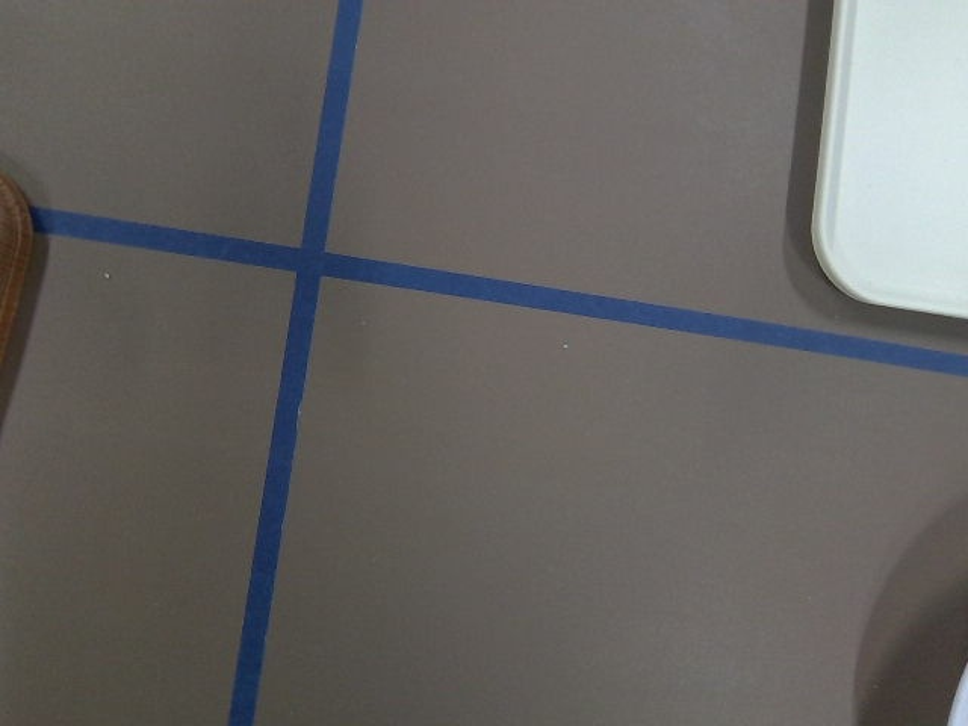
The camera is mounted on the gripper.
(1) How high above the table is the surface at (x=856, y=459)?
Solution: ~0.000 m
